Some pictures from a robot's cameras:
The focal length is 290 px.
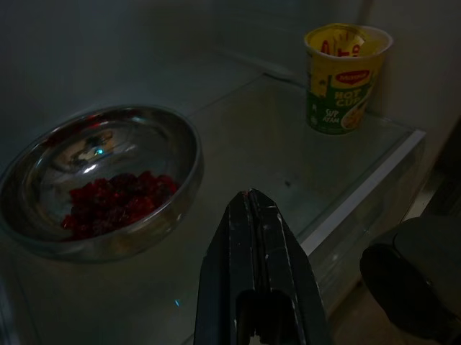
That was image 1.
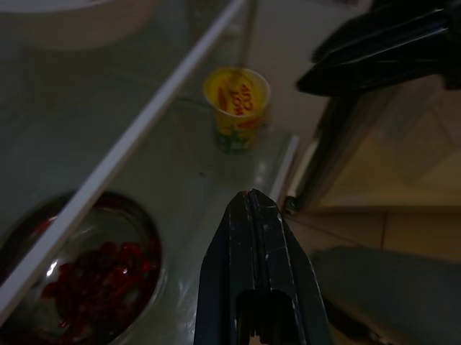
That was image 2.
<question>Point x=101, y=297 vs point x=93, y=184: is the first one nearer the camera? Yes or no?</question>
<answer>no</answer>
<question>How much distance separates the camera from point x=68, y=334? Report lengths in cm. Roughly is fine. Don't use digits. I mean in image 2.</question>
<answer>twenty-eight centimetres</answer>
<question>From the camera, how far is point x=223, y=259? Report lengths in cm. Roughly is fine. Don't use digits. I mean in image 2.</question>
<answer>eight centimetres</answer>
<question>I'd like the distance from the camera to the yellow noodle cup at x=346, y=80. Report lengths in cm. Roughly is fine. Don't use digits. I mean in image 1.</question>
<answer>twenty-nine centimetres</answer>
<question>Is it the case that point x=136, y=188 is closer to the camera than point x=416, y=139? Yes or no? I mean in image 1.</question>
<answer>yes</answer>
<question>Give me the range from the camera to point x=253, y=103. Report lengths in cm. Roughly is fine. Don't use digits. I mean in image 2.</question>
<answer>thirty-six centimetres</answer>
